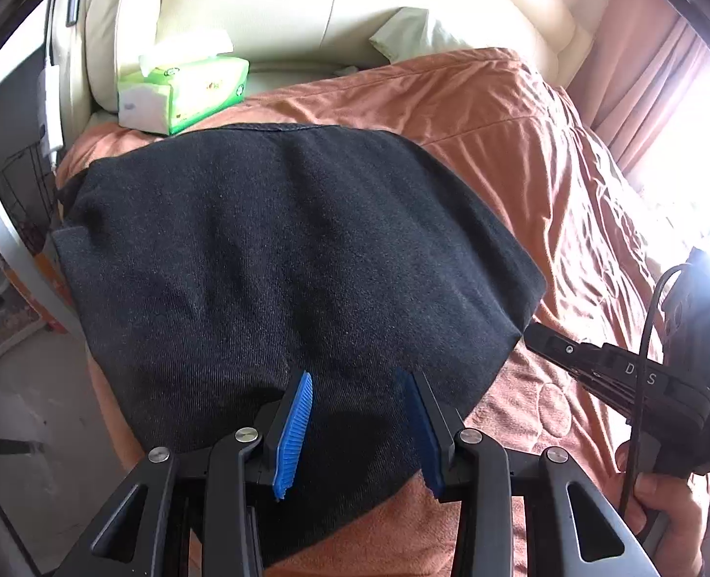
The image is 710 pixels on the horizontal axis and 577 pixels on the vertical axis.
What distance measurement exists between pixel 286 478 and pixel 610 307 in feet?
1.791

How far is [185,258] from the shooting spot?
124mm

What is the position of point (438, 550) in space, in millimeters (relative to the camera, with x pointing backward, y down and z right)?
(-115, 146, 47)

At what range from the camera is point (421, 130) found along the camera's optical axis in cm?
35.4

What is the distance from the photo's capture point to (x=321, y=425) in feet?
0.373

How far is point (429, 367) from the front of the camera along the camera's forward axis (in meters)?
0.141

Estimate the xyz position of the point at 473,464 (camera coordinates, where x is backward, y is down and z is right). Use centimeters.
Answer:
(-6.2, 4.4, 3.0)

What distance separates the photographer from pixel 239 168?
16.4 cm

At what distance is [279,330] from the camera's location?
0.422 ft

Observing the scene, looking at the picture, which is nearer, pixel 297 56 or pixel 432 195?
pixel 432 195

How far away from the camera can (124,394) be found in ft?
0.288

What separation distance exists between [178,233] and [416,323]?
5.09 inches

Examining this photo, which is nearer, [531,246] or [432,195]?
[432,195]

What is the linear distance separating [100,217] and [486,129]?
0.439 m

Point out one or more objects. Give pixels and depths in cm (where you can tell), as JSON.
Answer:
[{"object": "cream padded headboard", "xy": [279, 6]}, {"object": "green tissue pack", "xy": [181, 92], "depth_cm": 20.1}, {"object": "brown bedspread", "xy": [522, 147], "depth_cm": 34.7}, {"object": "pale pillow", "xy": [420, 30]}, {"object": "black pants", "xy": [279, 265], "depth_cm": 14.3}]

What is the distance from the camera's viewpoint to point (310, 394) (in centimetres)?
11.3

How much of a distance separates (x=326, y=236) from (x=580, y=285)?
409 mm
